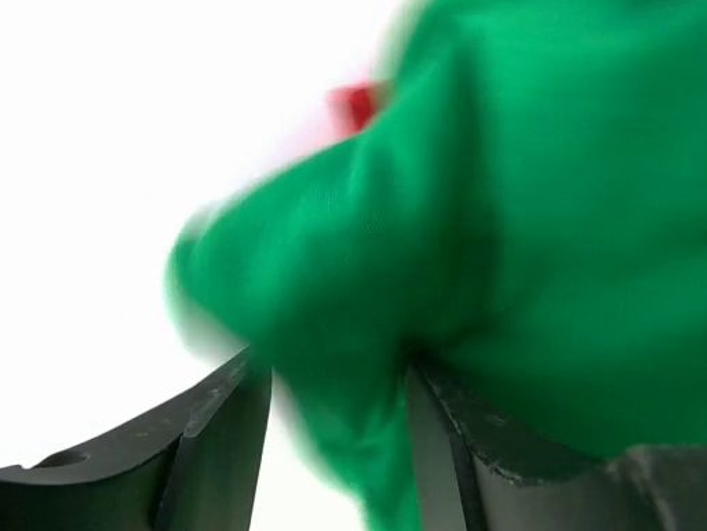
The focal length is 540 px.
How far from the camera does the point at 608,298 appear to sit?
0.371 feet

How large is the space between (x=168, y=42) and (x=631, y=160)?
5.34 inches

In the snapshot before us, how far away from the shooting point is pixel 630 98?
9.9 cm

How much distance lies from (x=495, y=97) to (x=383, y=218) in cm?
3.2

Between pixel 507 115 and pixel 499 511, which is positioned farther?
pixel 507 115

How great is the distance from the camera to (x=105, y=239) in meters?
0.176

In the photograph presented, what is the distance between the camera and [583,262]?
11.2 cm

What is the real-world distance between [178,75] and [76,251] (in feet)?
0.215

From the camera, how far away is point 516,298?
0.393ft

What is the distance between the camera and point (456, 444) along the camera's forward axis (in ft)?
0.259

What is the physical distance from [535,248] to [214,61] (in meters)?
0.118

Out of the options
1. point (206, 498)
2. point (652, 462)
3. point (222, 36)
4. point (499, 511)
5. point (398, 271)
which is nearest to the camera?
point (652, 462)

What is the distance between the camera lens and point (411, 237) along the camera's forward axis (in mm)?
109

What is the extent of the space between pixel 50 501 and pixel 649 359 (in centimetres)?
11.4

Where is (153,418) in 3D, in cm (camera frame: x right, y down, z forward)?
(-3.5, 2.7, 9.2)

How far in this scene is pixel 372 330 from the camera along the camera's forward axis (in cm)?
12.1

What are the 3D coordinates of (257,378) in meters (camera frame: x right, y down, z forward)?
(-0.024, 0.028, 0.134)

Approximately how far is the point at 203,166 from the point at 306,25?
0.057 m

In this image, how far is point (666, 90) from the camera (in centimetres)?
9.8

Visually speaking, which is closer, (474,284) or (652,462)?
(652,462)

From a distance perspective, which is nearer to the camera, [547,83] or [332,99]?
[547,83]

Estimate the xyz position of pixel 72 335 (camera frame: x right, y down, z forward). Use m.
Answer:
(-0.096, 0.024, 0.181)

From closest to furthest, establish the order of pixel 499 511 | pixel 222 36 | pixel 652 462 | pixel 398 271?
pixel 652 462, pixel 499 511, pixel 398 271, pixel 222 36
